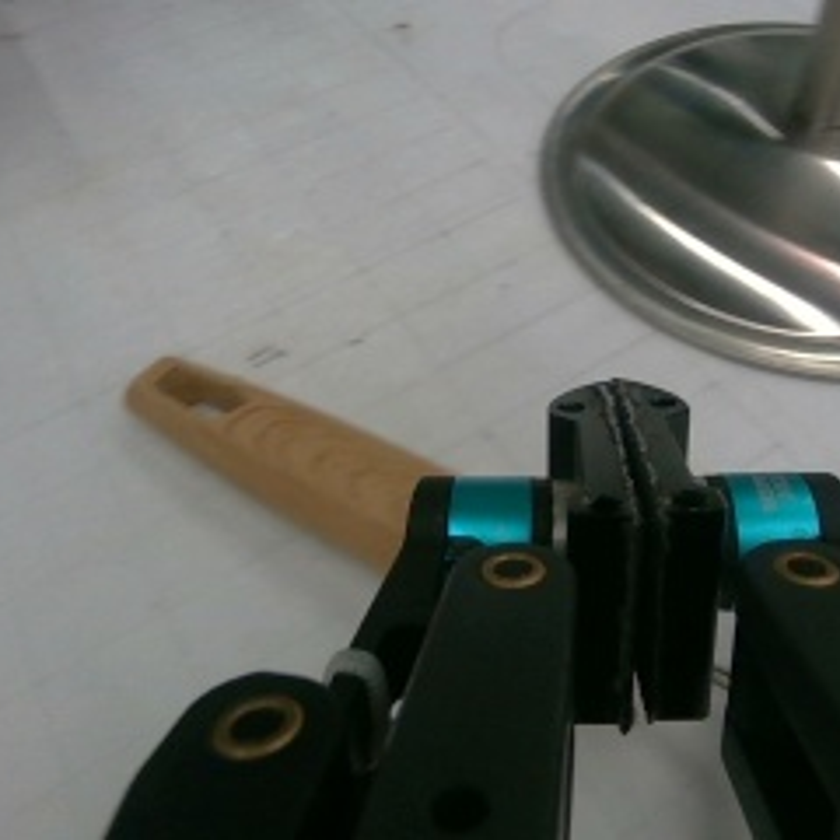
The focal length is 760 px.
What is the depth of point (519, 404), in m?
0.167
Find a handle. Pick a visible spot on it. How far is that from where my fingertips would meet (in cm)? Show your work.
Where the fingertips would meet: at (591, 463), depth ≈ 11.2 cm
Handle: at (267, 442), depth ≈ 15.0 cm
Forward = object depth − fingertip depth = 15.0 − 11.2 = 3.8 cm
Right of the fingertips ≈ -6.1 cm
Down from the fingertips ≈ -0.2 cm
Total distance = √(forward² + right² + down²) = √(3.8² + (-6.1)² + (-0.2)²) = 7.2 cm
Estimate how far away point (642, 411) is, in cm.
9.6
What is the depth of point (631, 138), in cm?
21.1
